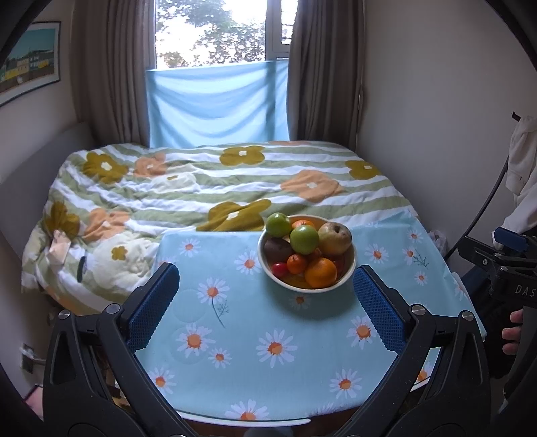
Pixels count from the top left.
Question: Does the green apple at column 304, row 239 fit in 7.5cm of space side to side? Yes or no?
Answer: yes

